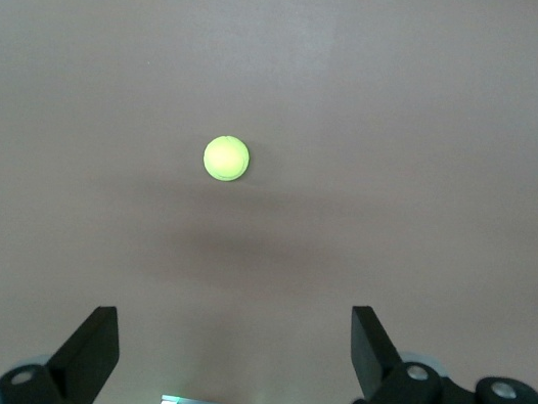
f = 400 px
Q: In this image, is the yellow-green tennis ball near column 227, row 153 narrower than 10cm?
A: yep
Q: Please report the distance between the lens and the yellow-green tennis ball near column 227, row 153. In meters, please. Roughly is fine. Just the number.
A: 0.56
